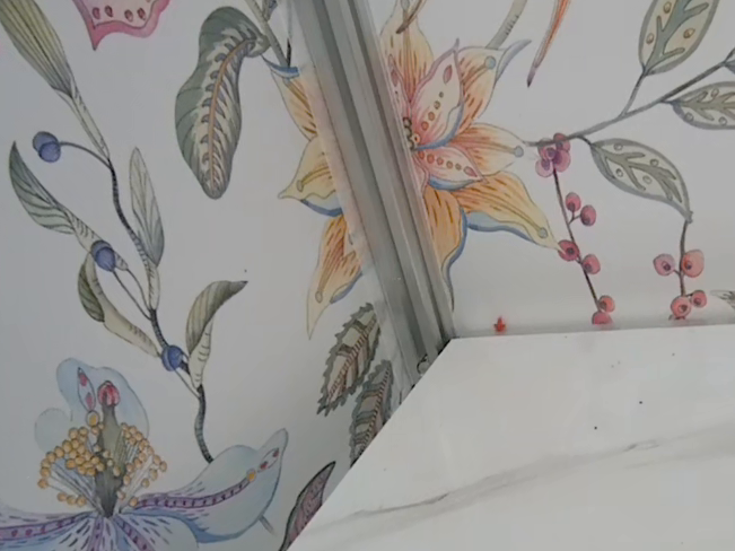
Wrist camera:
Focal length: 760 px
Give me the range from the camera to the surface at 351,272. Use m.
I'd estimate 0.548 m.

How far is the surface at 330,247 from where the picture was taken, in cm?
Its depth is about 52.9 cm.

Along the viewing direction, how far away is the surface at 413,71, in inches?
It's 21.1 in away.

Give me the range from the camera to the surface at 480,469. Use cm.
About 38.1 cm.

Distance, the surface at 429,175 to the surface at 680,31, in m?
That's roughly 0.191 m.

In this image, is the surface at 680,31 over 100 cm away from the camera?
Nope

